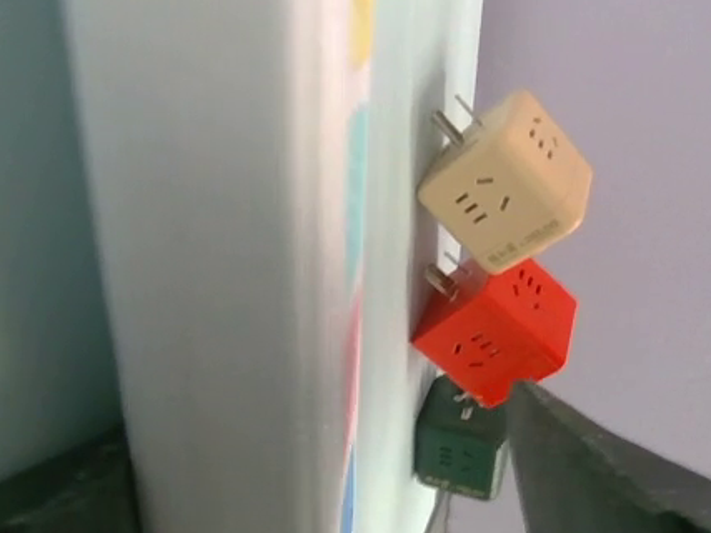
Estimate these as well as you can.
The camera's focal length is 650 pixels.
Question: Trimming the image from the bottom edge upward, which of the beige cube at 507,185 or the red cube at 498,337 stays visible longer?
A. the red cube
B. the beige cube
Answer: B.

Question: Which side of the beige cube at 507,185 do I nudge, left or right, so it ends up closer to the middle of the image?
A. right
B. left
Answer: A.

